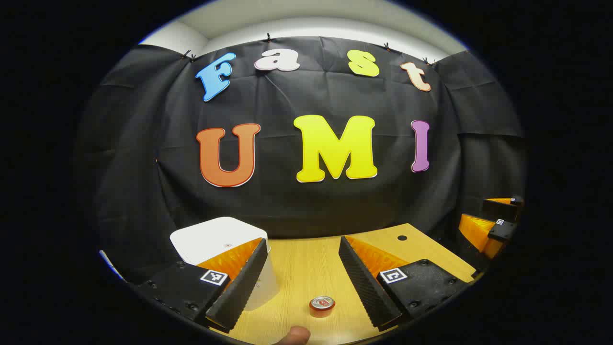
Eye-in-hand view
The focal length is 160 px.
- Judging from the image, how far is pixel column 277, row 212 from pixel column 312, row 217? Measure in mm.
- 146 millimetres
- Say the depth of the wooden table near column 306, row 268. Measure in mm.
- 469 millimetres
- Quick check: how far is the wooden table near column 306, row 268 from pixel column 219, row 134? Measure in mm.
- 701 millimetres
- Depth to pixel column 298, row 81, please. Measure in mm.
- 561 millimetres
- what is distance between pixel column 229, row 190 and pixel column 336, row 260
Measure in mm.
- 533 millimetres
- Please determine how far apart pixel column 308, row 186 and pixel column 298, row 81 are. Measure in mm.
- 526 millimetres
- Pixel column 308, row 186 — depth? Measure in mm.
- 588 millimetres
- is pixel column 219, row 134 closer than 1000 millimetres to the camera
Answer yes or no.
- Yes
